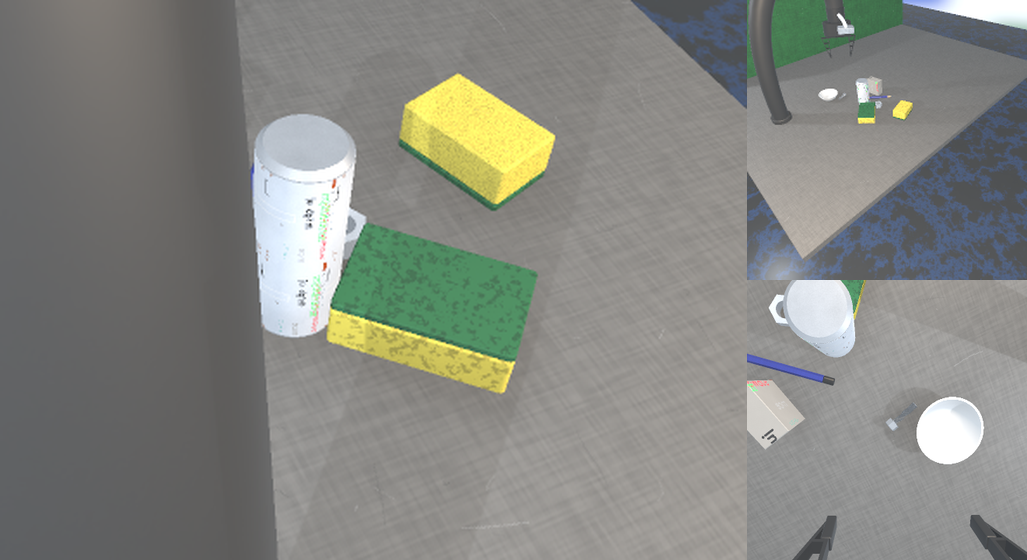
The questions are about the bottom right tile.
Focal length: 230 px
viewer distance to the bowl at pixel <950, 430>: 34.0 centimetres
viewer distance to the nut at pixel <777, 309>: 27.6 centimetres
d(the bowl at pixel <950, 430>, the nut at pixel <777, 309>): 28.2 centimetres
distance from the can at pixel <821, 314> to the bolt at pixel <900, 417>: 18.0 centimetres
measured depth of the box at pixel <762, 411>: 23.3 centimetres
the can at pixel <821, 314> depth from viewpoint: 17.1 centimetres
